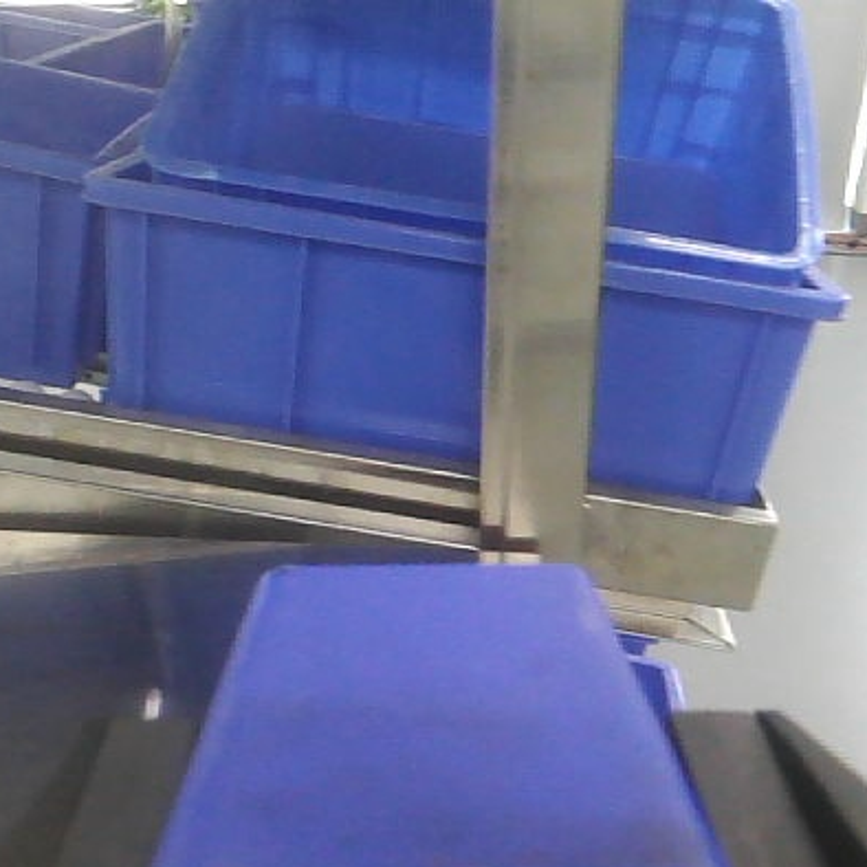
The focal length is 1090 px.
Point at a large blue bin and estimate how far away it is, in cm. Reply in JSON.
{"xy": [436, 848], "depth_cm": 8.7}
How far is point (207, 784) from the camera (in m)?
0.095
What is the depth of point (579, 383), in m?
0.626
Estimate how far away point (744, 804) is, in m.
0.111
